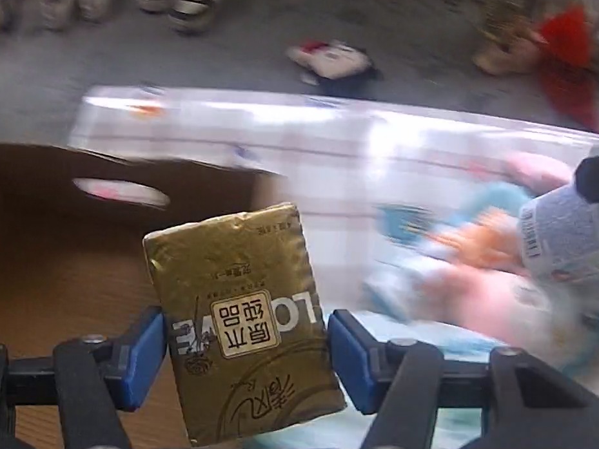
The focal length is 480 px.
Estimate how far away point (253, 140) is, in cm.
52.9
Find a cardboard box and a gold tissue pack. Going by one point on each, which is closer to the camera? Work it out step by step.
Cardboard box: at (37, 245), depth ≈ 46.5 cm
Gold tissue pack: at (243, 322), depth ≈ 13.9 cm
Compare the depths: 13.9 < 46.5
Answer: gold tissue pack
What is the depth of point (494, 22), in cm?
118.6
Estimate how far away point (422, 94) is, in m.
1.186
